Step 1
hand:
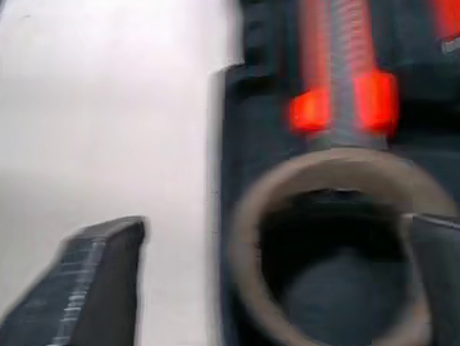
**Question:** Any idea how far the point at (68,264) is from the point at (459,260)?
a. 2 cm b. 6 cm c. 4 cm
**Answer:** b. 6 cm

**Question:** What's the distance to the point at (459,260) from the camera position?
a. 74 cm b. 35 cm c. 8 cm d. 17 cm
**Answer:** c. 8 cm

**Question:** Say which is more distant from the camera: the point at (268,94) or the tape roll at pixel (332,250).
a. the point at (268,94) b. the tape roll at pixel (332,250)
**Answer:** a. the point at (268,94)

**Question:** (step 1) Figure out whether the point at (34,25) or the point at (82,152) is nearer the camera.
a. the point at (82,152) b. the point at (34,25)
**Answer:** a. the point at (82,152)

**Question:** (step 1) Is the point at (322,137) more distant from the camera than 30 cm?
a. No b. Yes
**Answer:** a. No

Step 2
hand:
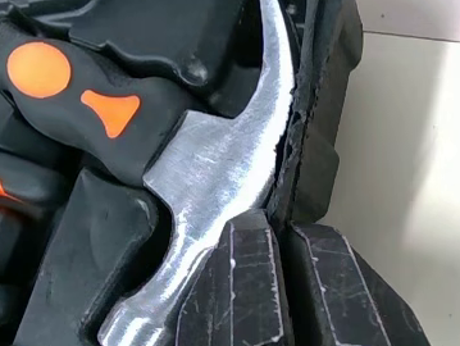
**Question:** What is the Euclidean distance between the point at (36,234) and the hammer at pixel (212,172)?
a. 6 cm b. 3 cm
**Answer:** a. 6 cm

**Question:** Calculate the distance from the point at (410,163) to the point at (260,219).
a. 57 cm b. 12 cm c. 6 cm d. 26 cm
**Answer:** c. 6 cm

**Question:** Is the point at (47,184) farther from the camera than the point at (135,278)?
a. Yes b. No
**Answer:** a. Yes

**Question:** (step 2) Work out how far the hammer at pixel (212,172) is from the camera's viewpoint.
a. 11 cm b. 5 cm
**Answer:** a. 11 cm

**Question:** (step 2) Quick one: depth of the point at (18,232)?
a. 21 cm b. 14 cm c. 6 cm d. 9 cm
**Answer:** b. 14 cm

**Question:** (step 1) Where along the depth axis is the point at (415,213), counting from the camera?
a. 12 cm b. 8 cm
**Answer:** a. 12 cm

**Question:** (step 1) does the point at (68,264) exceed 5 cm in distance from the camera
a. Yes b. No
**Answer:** a. Yes

